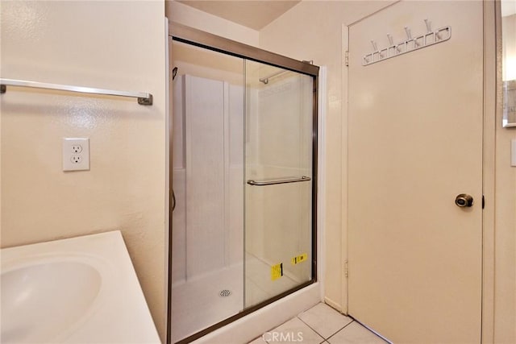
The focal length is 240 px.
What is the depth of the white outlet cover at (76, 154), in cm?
88.2
